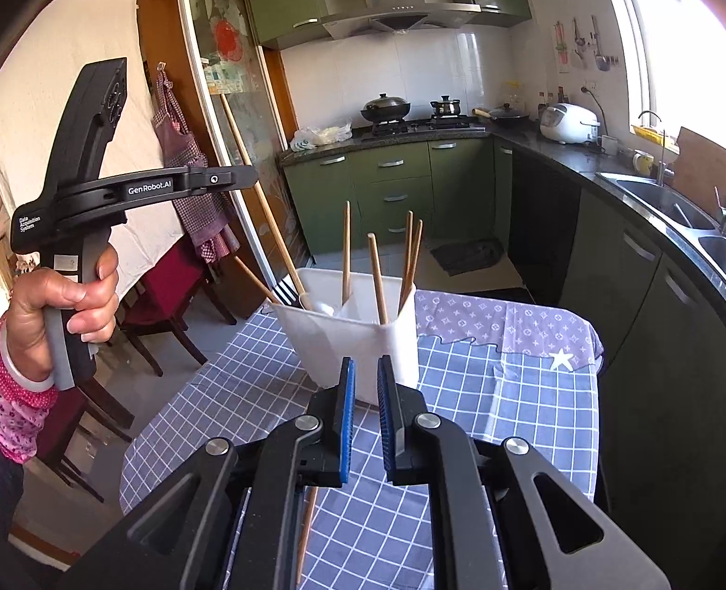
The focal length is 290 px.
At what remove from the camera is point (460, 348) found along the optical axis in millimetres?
379

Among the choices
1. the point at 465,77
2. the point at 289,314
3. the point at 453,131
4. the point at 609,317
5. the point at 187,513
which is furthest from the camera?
the point at 465,77

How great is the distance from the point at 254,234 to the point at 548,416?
129.4 centimetres

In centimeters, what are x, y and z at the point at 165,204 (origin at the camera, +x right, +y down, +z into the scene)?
(-88.3, -40.6, 102.0)

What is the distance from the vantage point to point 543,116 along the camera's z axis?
105.6 cm

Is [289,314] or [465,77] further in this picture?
[465,77]

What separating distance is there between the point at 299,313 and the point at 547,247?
1.180 metres

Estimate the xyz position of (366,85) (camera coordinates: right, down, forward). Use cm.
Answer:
(2.8, -150.7, 166.3)

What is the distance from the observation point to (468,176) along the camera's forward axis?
5.104 ft

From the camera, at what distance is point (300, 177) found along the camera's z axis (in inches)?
64.21

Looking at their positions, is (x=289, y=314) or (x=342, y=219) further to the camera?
(x=342, y=219)

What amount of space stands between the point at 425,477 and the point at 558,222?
116.3 cm

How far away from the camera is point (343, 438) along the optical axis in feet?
0.258

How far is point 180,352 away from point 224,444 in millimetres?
1919

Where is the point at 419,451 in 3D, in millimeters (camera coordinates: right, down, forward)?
(16, 45, 72)

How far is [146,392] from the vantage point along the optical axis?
4.391 ft

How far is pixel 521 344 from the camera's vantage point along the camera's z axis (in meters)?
0.359

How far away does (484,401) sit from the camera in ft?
1.006

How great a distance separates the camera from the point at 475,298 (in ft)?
1.484

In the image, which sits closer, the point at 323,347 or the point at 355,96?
the point at 323,347

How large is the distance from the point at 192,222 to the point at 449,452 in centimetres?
139.2

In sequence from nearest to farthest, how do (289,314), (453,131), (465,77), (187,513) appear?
(187,513) → (289,314) → (453,131) → (465,77)

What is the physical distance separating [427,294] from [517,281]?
1284 mm
